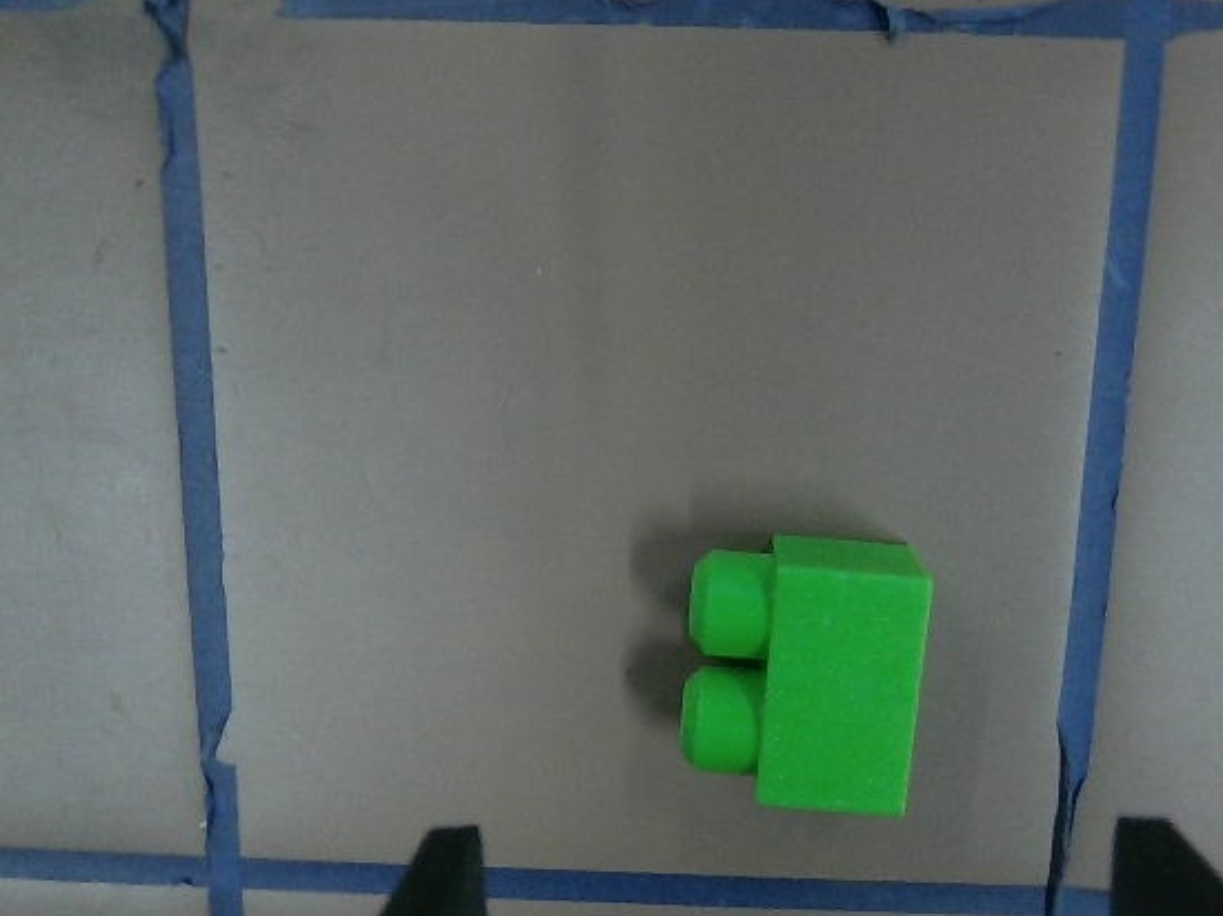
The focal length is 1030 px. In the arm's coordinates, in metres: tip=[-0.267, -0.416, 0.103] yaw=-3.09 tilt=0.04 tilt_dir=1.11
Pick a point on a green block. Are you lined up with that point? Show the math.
Green block: pixel (817, 676)
Going straight down, the gripper lands at: (773, 657)
Error right in the picture ≈ 0.011 m
Error up in the picture ≈ -0.006 m
Picture right, in the arm's axes = (cos(yaw), sin(yaw)) = (cos(-3.09), sin(-3.09)) = (-0.999, -0.052)
Picture up, in the arm's axes = (-sin(yaw), cos(yaw)) = (0.052, -0.999)
Move = error right · picture right + error up · picture up = 0.011 · (-0.999, -0.052) + (-0.006) · (0.052, -0.999) = (-0.011, 0.005) m
Target = tip + move = (-0.267, -0.416) + (-0.011, 0.005) = (-0.278, -0.411) m
Distance to move = √((-0.011)² + 0.005²) = 0.012 m
Lined up (within 0.02 m)? 0.012 < 0.02, so yes
